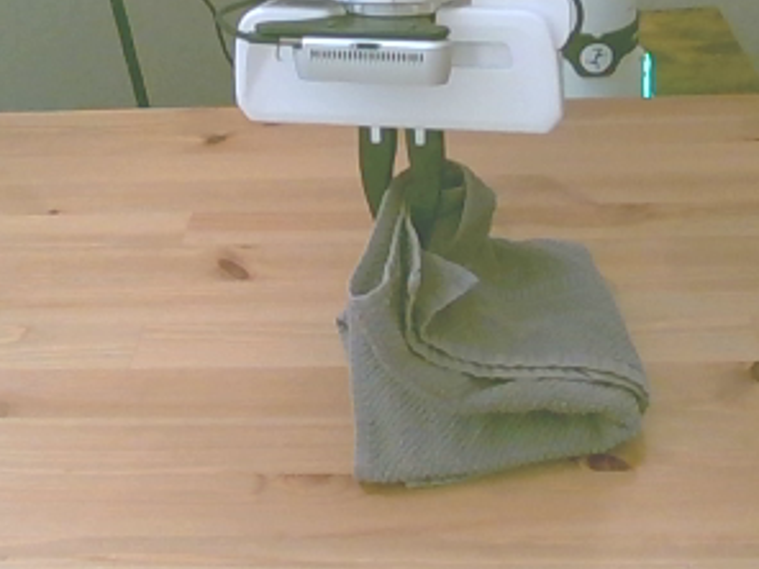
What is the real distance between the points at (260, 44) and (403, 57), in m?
0.088
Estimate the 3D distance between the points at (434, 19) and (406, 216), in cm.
13.0
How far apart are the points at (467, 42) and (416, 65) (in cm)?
3.3
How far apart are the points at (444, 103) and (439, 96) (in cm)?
0.5
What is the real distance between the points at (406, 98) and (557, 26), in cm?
9.8
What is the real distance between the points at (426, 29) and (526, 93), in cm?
6.9
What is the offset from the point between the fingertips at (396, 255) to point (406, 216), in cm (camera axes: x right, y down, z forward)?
0.8, -2.6, -2.4
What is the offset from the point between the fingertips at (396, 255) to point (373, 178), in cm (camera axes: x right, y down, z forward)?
-1.3, -5.0, -2.9
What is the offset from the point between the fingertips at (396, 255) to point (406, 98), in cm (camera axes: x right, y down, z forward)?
0.9, -9.8, -5.9
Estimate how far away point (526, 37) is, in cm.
56.3
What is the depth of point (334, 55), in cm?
59.0
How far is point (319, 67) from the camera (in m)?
0.595
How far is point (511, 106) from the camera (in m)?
0.580
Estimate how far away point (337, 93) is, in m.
0.598
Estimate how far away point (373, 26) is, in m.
0.566
